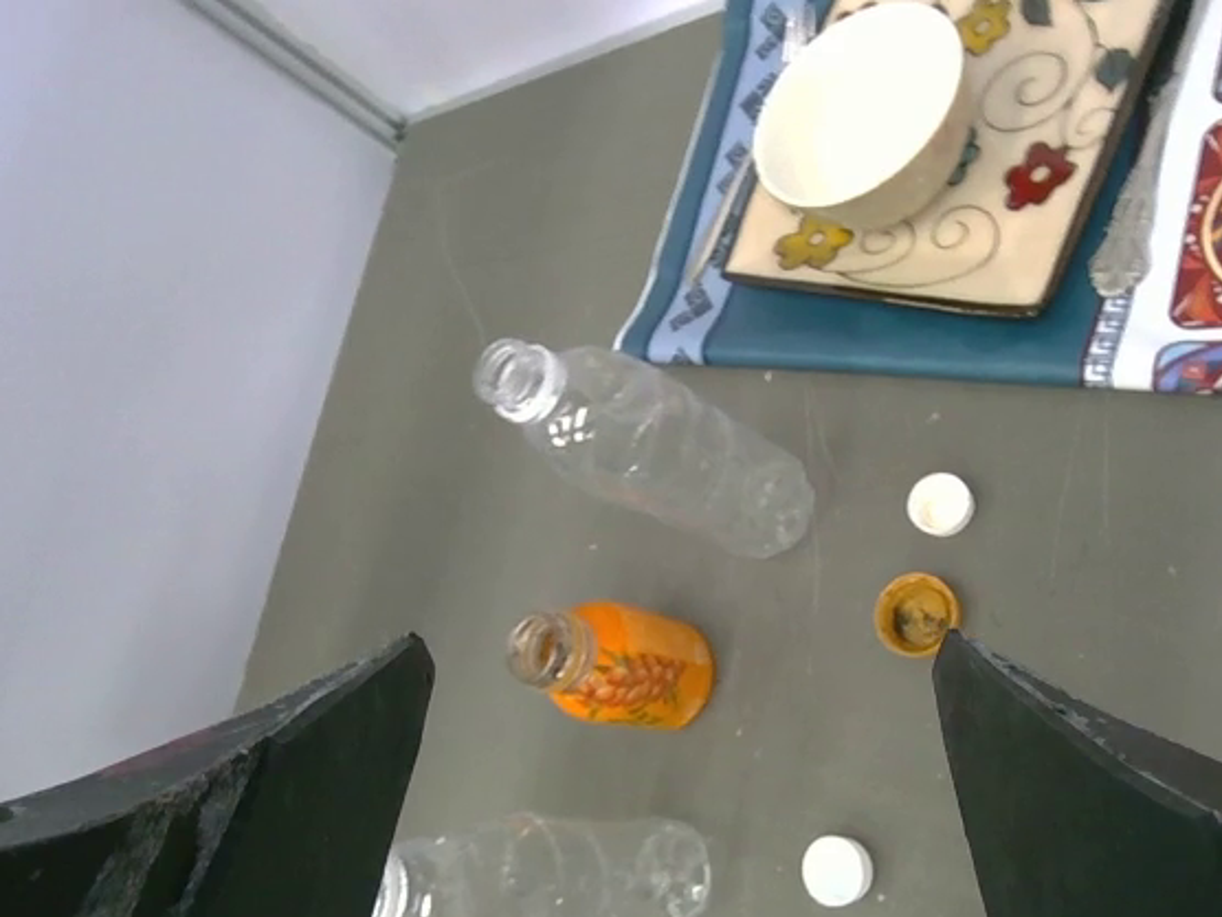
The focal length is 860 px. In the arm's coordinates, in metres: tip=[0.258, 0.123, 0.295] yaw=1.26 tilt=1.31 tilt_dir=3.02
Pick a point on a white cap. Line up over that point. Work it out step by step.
White cap: pixel (838, 869)
Where the gripper would land: (1072, 780)
Offset right in the image ≈ -0.109 m
Offset up in the image ≈ -0.035 m
Image right, in the arm's axes = (cos(yaw), sin(yaw)) = (cos(1.26), sin(1.26)) = (0.306, 0.952)
Image up, in the arm's axes = (-sin(yaw), cos(yaw)) = (-0.952, 0.306)
Move = offset right × image right + offset up × image up = -0.109 × (0.306, 0.952) + (-0.035) × (-0.952, 0.306) = (0.000, -0.114) m
Goal = tip + move = (0.258, 0.123) + (0.000, -0.114) = (0.258, 0.009) m
Length of the move = √(0.000² + (-0.114)²) = 0.114 m
Already lined up (within 0.02 m)? 0.114 ≥ 0.02, so no
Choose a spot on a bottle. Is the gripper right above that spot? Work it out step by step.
Bottle: pixel (618, 427)
Where the gripper would land: (1072, 780)
Offset right in the image ≈ -0.122 m
Offset up in the image ≈ 0.135 m
Image right, in the arm's axes = (cos(yaw), sin(yaw)) = (cos(1.26), sin(1.26)) = (0.306, 0.952)
Image up, in the arm's axes = (-sin(yaw), cos(yaw)) = (-0.952, 0.306)
Move = offset right × image right + offset up × image up = -0.122 × (0.306, 0.952) + 0.135 × (-0.952, 0.306) = (-0.166, -0.075) m
Goal = tip + move = (0.258, 0.123) + (-0.166, -0.075) = (0.092, 0.048) m
Length of the move = √((-0.166)² + (-0.075)²) = 0.182 m
Lined up (within 0.02 m)? 0.182 ≥ 0.02, so no
